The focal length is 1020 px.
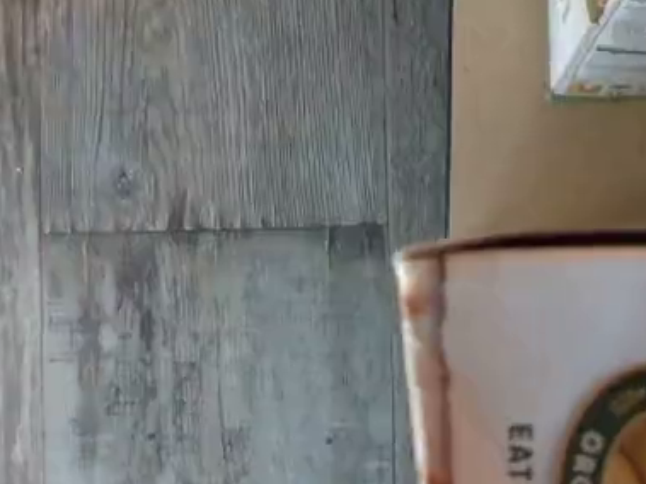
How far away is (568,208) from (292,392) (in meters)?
0.14

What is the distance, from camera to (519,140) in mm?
306

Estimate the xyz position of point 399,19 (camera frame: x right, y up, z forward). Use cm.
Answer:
(2.9, 8.4, 39.6)

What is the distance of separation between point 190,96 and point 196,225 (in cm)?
4.9

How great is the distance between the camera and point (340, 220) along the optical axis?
0.39 meters

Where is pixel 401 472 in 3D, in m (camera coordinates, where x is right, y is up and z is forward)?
(0.029, -0.087, 0.382)

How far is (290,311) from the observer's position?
0.39 meters

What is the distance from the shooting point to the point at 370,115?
394 millimetres

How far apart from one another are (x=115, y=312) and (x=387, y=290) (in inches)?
4.12

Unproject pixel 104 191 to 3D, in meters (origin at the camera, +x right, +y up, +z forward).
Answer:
(-0.083, 0.019, 0.405)

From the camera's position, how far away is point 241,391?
15.44 inches

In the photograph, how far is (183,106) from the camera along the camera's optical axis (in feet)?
1.33

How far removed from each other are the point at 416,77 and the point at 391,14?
2.6 centimetres

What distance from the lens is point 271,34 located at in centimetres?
40.2

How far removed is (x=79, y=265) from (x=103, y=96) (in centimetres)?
6.5

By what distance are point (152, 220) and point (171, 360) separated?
54mm

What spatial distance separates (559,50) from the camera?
275mm

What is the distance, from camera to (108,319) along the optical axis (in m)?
0.40
